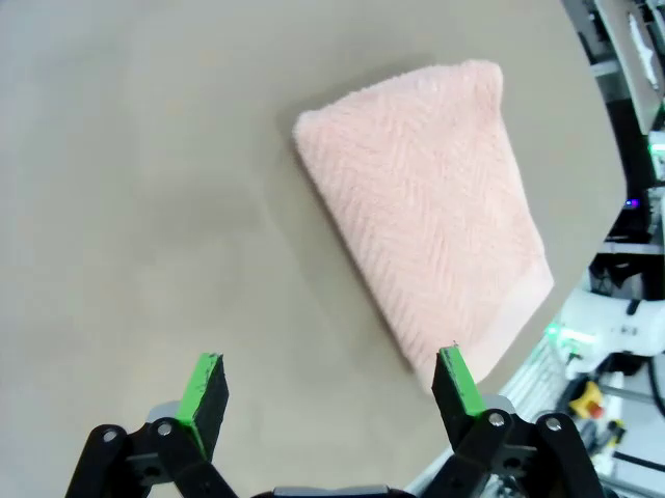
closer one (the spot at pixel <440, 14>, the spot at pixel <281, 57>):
the spot at pixel <281, 57>
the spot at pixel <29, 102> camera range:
18.9 cm
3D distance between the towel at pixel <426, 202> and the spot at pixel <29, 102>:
30.4 cm
